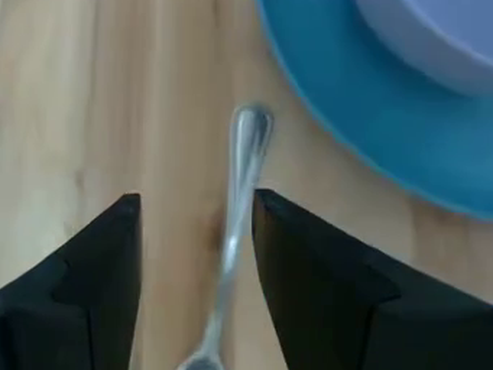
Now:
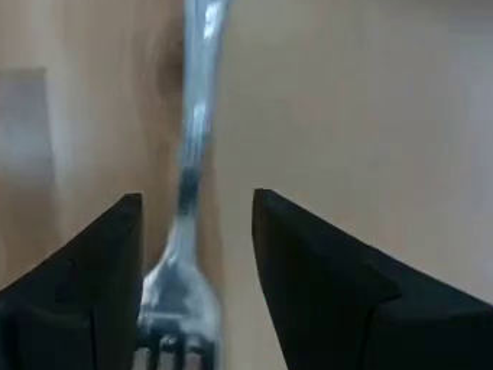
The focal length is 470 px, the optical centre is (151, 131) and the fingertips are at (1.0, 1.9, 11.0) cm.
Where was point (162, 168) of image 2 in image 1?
[204, 299]
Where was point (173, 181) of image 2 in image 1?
[211, 303]
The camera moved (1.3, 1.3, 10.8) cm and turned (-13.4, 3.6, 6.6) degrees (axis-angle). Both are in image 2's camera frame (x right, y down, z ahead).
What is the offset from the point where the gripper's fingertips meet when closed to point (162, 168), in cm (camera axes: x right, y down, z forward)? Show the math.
In image 1: (204, 299)
Lens distortion: small, but the parallax is too slight for a reliable depth
Depth by eye ≈ 12.8 cm
Right of the camera = (x − centre x) × depth / focal length = (162 − 151) × 12.8 / 470 = 0.3 cm
Down from the camera = (y − centre y) × depth / focal length = (168 − 131) × 12.8 / 470 = 1.0 cm
Offset = (right, down, depth) − fingertips = (0.3, 1.0, 12.8) − (1.0, 1.9, 11.0) = (-0.7, -0.9, 1.8) cm
Between the fingers? no
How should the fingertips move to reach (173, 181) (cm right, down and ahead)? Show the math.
In image 1: (211, 303)
Lens distortion: small, but the parallax is too slight for a reliable depth
Depth by eye ≈ 12.8 cm
Right of the camera = (x − centre x) × depth / focal length = (173 − 151) × 12.8 / 470 = 0.6 cm
Down from the camera = (y − centre y) × depth / focal length = (181 − 131) × 12.8 / 470 = 1.4 cm
Offset = (right, down, depth) − fingertips = (0.6, 1.4, 12.8) − (1.0, 1.9, 11.0) = (-0.4, -0.5, 1.8) cm
Between the fingers? no
